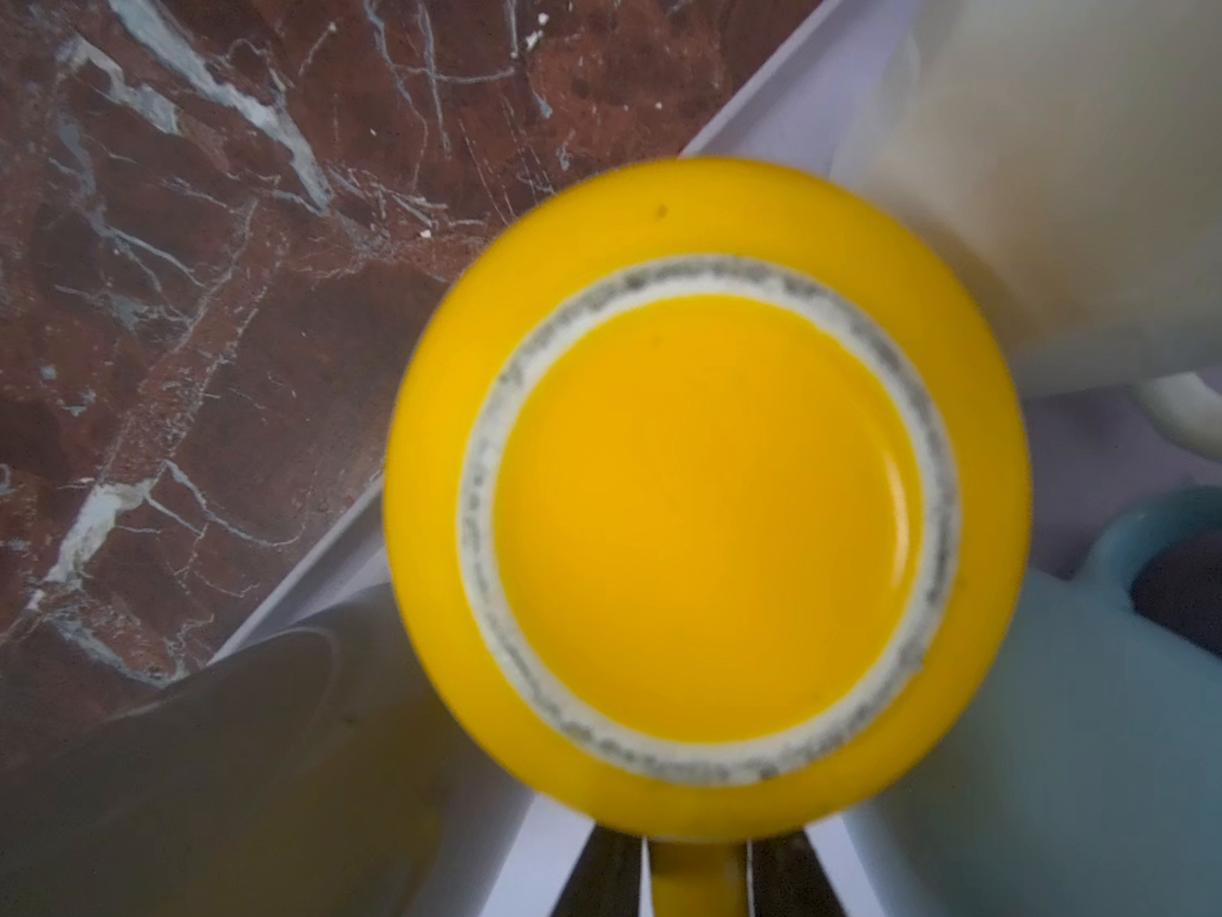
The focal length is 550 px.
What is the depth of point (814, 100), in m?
0.145
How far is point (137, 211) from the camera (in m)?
0.155
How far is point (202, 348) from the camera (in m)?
0.158
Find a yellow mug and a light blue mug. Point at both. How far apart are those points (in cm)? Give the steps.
Yellow mug: at (707, 471), depth: about 5.7 cm
Light blue mug: at (1137, 825), depth: about 7.0 cm
Offset across the image: about 6.9 cm
Depth offset = 7.0 - 5.7 = 1.3 cm
Total distance = sqrt(offset across the image^2 + depth offset^2) = sqrt(6.9^2 + 1.3^2) = 7.0 cm
